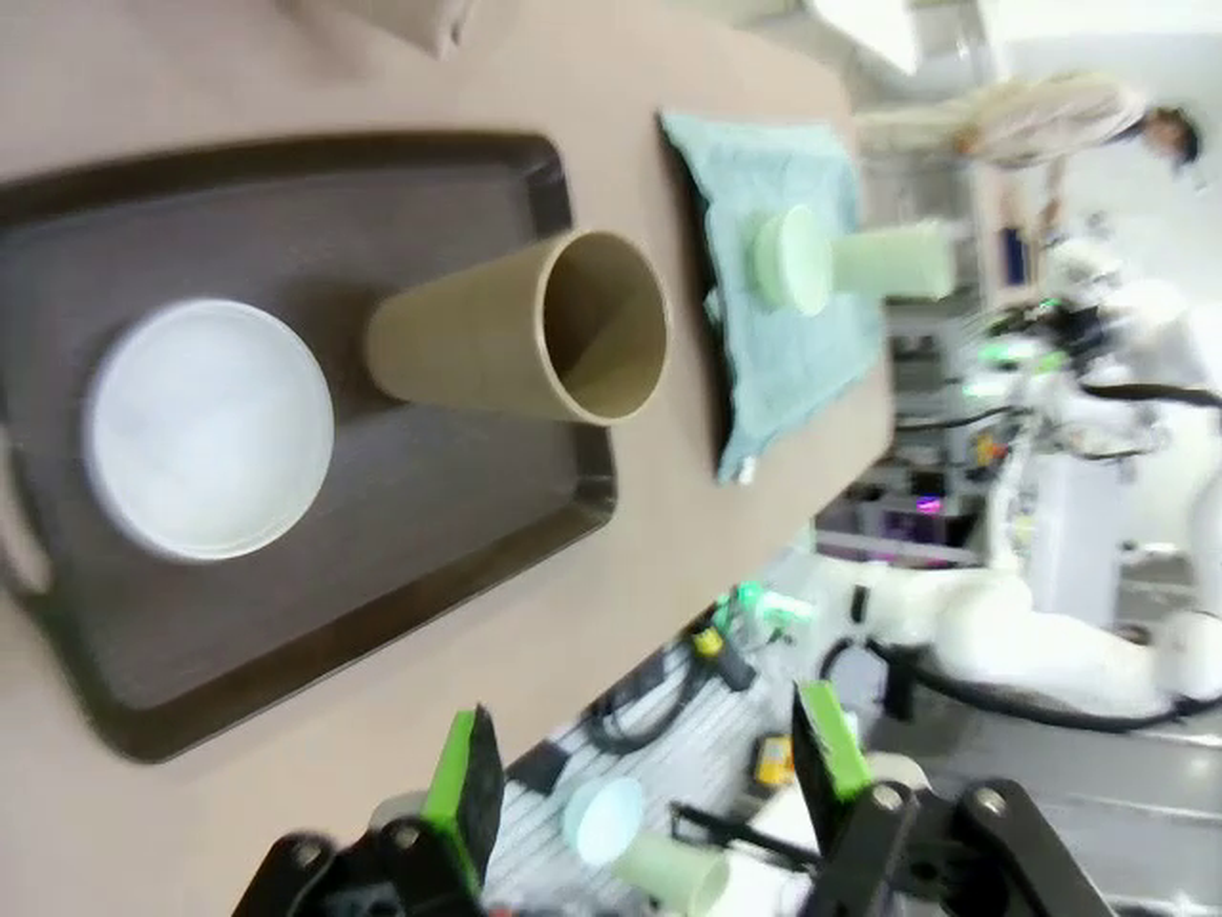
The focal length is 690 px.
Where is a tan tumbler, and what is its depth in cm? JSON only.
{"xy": [514, 350], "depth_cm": 29.0}
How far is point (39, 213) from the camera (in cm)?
23.4
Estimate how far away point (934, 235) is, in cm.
66.7
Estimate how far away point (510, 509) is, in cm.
52.7
